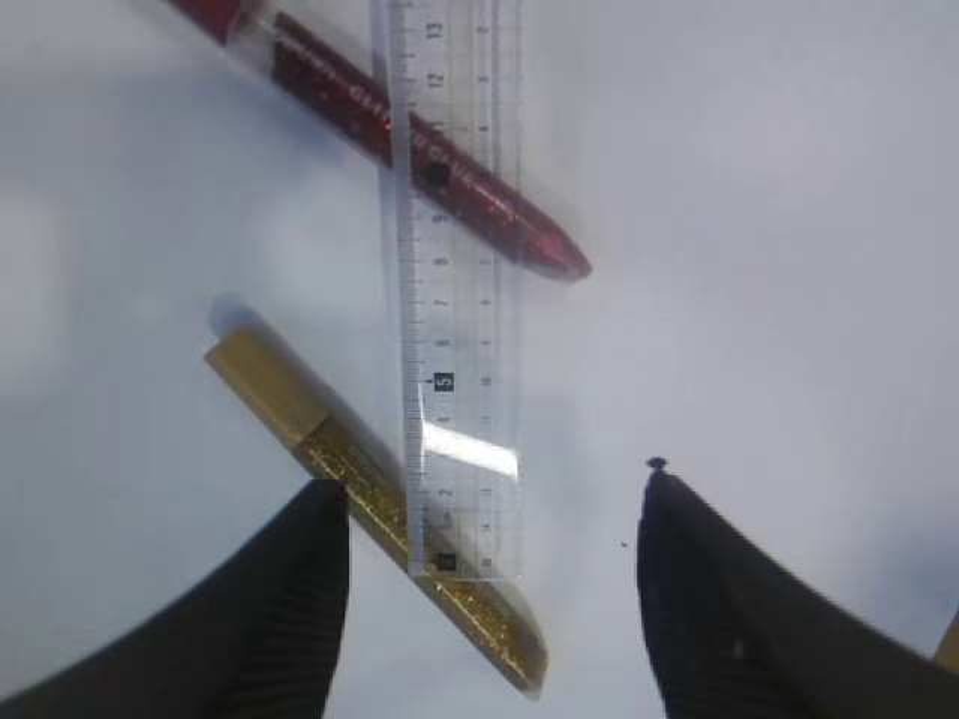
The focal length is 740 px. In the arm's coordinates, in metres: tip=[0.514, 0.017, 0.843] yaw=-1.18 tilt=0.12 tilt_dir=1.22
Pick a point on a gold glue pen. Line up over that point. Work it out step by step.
Gold glue pen: pixel (375, 495)
Going straight down, the gripper lands at: (515, 374)
Offset right in the image: about -0.037 m
Offset up in the image: about -0.031 m
Image right, in the arm's axes = (cos(yaw), sin(yaw)) = (cos(-1.18), sin(-1.18)) = (0.381, -0.925)
Image up, in the arm's axes = (-sin(yaw), cos(yaw)) = (0.925, 0.381)
Move = offset right * image right + offset up * image up = -0.037 * (0.381, -0.925) + (-0.031) * (0.925, 0.381) = (-0.043, 0.022) m
Goal = tip + move = (0.514, 0.017) + (-0.043, 0.022) = (0.471, 0.039) m
Distance to move = sqrt((-0.043)^2 + 0.022^2) = 0.048 m
Lined up to begin with (within 0.02 m)? 0.048 >= 0.02, so no
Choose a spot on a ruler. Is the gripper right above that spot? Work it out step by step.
Ruler: pixel (457, 285)
Going straight down, the gripper lands at: (515, 374)
Offset right in the image: about -0.015 m
Offset up in the image: about 0.024 m
Image right, in the arm's axes = (cos(yaw), sin(yaw)) = (cos(-1.18), sin(-1.18)) = (0.381, -0.925)
Image up, in the arm's axes = (-sin(yaw), cos(yaw)) = (0.925, 0.381)
Move = offset right * image right + offset up * image up = -0.015 * (0.381, -0.925) + 0.024 * (0.925, 0.381) = (0.016, 0.023) m
Goal = tip + move = (0.514, 0.017) + (0.016, 0.023) = (0.530, 0.040) m
Distance to move = sqrt(0.016^2 + 0.023^2) = 0.028 m
Lined up (within 0.02 m)? 0.028 >= 0.02, so no
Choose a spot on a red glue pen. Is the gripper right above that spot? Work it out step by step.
Red glue pen: pixel (343, 95)
Going straight down, the gripper lands at: (515, 374)
Offset right in the image: about -0.040 m
Offset up in the image: about 0.068 m
Image right, in the arm's axes = (cos(yaw), sin(yaw)) = (cos(-1.18), sin(-1.18)) = (0.381, -0.925)
Image up, in the arm's axes = (-sin(yaw), cos(yaw)) = (0.925, 0.381)
Move = offset right * image right + offset up * image up = -0.040 * (0.381, -0.925) + 0.068 * (0.925, 0.381) = (0.048, 0.063) m
Goal = tip + move = (0.514, 0.017) + (0.048, 0.063) = (0.562, 0.080) m
Distance to move = sqrt(0.048^2 + 0.063^2) = 0.079 m
Lined up (within 0.02 m)? 0.079 >= 0.02, so no
